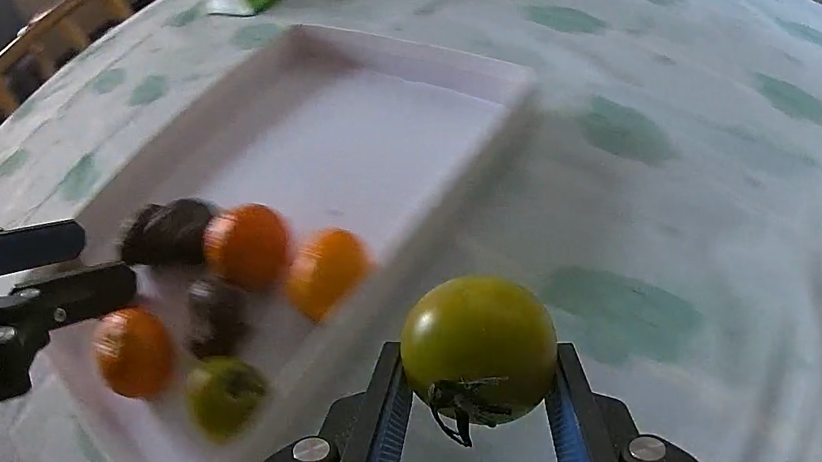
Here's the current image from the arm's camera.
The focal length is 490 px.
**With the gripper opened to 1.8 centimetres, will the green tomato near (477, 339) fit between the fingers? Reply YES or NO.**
NO

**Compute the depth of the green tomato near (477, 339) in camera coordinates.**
From the lens, the green tomato near (477, 339) is about 10.1 centimetres away.

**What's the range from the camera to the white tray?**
The white tray lies at roughly 28.4 centimetres from the camera.

